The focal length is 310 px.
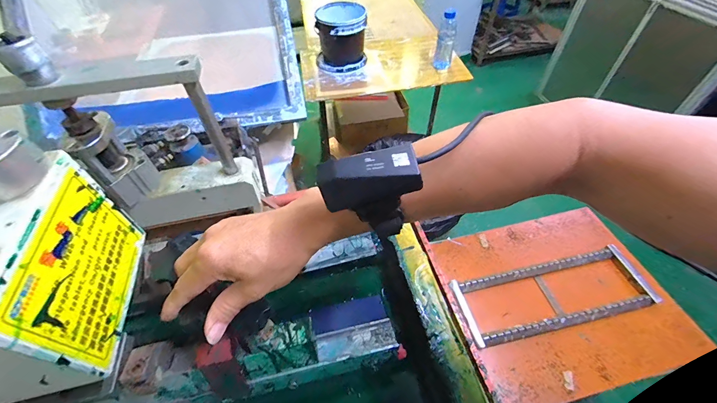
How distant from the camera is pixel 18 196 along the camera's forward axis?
0.657ft

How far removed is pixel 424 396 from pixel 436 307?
12.3 cm

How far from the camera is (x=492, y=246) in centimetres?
96.7

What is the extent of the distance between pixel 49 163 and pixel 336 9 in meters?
1.27

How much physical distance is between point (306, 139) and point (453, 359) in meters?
1.89

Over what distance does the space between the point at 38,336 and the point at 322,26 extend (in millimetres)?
1262

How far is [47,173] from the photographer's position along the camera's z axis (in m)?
0.21

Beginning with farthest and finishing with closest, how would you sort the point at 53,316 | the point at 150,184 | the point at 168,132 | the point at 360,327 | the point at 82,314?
the point at 168,132 > the point at 150,184 > the point at 360,327 > the point at 82,314 > the point at 53,316

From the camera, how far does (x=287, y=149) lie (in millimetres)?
1255

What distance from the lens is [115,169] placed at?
44.7 cm

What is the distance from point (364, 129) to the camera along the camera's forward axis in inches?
78.91

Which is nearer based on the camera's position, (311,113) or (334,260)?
(334,260)

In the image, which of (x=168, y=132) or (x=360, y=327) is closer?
(x=360, y=327)

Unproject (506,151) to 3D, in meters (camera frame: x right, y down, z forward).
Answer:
(0.108, -0.037, 0.227)

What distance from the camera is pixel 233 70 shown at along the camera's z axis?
1.55 m

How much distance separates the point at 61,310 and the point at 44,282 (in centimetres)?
2.2

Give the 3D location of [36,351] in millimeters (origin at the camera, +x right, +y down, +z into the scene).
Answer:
(-184, 86, 178)

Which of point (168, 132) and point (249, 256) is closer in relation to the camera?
point (249, 256)

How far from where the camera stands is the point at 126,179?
451 mm

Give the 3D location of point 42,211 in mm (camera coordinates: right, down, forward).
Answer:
(-201, 6, 198)

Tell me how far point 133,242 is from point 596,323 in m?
1.00

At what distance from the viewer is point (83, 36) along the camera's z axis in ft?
5.45

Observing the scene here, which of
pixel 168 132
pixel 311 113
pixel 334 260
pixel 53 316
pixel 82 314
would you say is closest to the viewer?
pixel 53 316
